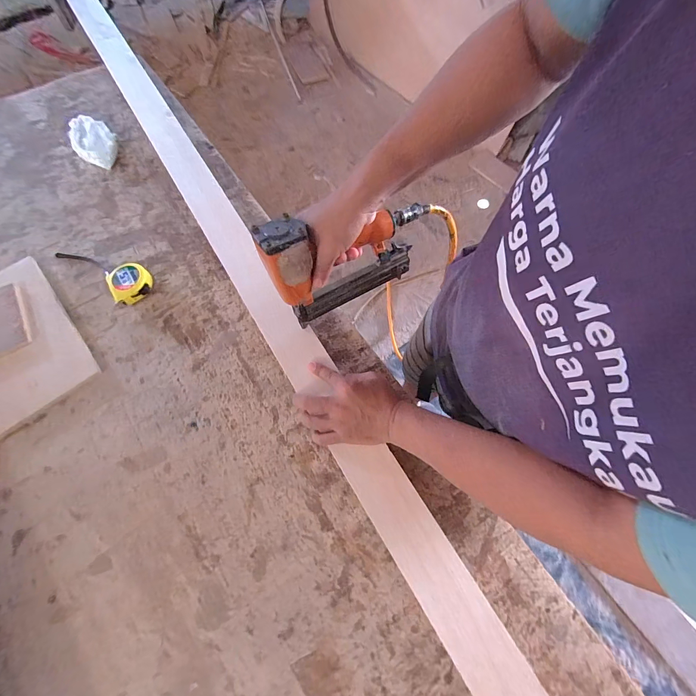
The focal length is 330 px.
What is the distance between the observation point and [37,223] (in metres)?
0.668

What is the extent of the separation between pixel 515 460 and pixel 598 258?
20.8 cm

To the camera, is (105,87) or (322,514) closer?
(322,514)

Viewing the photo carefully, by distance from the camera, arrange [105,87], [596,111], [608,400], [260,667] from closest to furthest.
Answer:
[596,111], [608,400], [260,667], [105,87]

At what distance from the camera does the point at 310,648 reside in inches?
16.82

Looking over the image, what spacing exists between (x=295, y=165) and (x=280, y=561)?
207.3 cm

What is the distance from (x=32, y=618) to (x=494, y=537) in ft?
2.026

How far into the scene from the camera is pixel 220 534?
0.471 m

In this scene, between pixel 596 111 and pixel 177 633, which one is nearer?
pixel 596 111

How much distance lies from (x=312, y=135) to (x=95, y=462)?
2.177m

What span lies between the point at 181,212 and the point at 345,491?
62.8 cm

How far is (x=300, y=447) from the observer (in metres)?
0.517

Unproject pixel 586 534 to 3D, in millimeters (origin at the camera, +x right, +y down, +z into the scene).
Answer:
(187, 146, 263)

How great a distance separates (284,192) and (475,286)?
187.5cm

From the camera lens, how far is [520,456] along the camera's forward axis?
0.329 m

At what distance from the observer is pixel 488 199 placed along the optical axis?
1.816 m

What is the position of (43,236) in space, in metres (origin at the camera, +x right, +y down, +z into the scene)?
(-0.595, -0.218, 0.654)

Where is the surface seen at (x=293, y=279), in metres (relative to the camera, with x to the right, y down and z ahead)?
(-0.071, -0.089, 0.434)

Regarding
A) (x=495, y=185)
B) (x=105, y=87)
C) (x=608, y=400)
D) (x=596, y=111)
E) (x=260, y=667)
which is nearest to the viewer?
(x=596, y=111)

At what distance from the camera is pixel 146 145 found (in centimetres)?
75.2

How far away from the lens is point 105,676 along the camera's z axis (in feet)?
1.334

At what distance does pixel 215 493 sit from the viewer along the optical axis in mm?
491
